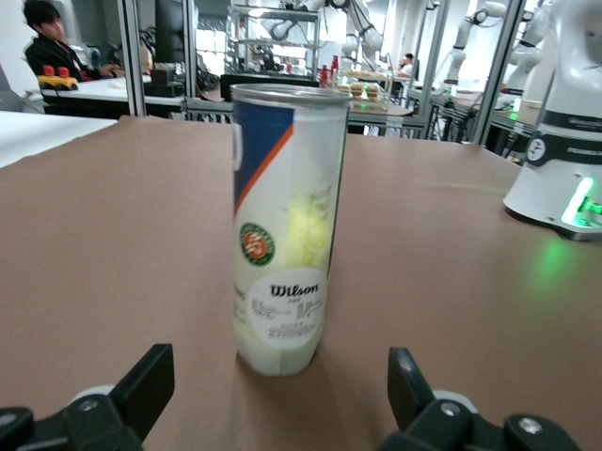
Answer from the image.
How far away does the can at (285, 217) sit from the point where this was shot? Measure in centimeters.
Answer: around 21.6 cm
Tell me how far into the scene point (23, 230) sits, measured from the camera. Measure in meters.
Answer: around 0.467 m
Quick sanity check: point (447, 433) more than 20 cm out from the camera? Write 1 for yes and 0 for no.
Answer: 0
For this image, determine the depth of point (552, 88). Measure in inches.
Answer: around 23.5 in
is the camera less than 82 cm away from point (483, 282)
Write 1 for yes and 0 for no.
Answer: 1
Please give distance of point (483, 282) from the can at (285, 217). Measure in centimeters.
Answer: around 32.9 cm
